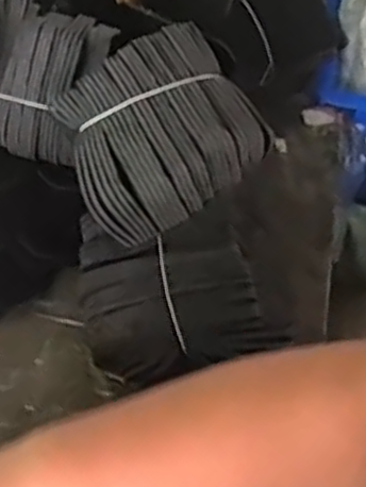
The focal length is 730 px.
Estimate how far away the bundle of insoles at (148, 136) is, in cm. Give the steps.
Opposite edges: (83, 203), (240, 90)
Actual span ~ 16.0 cm
Apparent span = sqrt((240 - 83)**2 + (203 - 90)**2) = 193 px
Depth = focal length * actual span / apparent span = 730 * 16.0 / 193 = 60.5 cm
